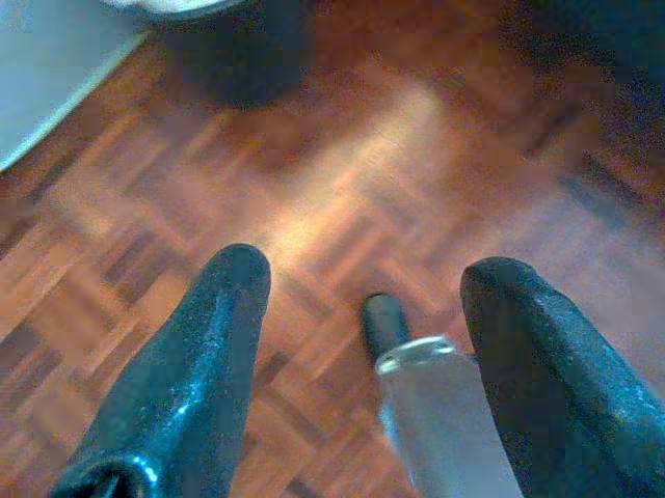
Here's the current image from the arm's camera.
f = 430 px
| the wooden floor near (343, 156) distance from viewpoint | 27.1 inches |
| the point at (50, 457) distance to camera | 25.1 inches |
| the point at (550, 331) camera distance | 2.6 inches |
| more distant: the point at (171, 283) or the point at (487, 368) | the point at (171, 283) |
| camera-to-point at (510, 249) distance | 26.2 inches |
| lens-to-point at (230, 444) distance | 2.7 inches |
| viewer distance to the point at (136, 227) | 26.6 inches |
